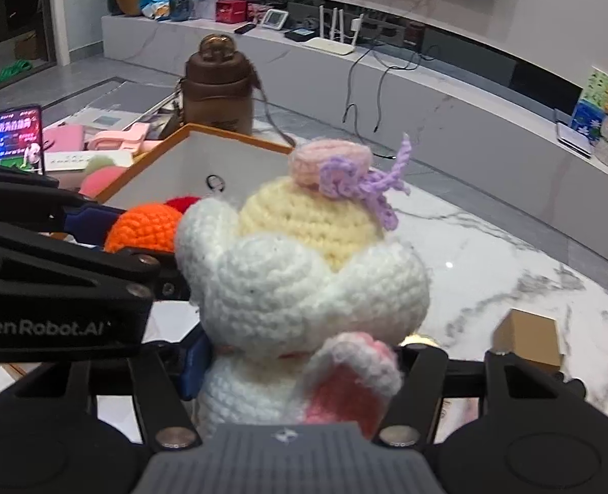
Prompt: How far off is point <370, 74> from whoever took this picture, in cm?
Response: 130.6 centimetres.

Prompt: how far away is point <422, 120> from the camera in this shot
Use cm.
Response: 130.4 centimetres.

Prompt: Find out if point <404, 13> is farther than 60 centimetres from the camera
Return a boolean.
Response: True

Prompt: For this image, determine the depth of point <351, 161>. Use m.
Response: 0.106 metres.

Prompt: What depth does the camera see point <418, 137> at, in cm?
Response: 134.9 centimetres.

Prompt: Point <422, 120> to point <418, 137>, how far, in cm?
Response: 6.9 centimetres.

